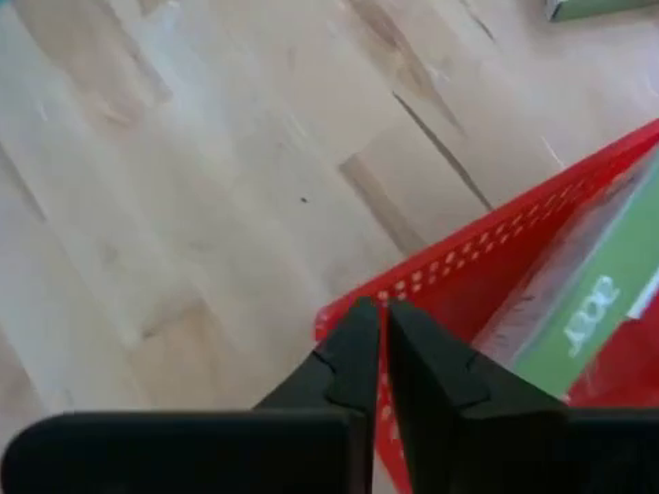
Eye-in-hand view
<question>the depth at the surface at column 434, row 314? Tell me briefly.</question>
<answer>Along the camera's viewing axis, the surface at column 434, row 314 is 19.8 centimetres out.</answer>
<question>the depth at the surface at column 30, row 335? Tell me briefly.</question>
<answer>Along the camera's viewing axis, the surface at column 30, row 335 is 22.0 centimetres out.</answer>
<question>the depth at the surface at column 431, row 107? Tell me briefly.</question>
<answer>Along the camera's viewing axis, the surface at column 431, row 107 is 21.4 centimetres out.</answer>
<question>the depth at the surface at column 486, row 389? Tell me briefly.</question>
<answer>Along the camera's viewing axis, the surface at column 486, row 389 is 6.4 centimetres out.</answer>
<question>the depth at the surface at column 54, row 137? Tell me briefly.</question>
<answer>Along the camera's viewing axis, the surface at column 54, row 137 is 23.4 centimetres out.</answer>
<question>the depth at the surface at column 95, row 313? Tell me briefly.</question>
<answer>Along the camera's viewing axis, the surface at column 95, row 313 is 21.8 centimetres out.</answer>
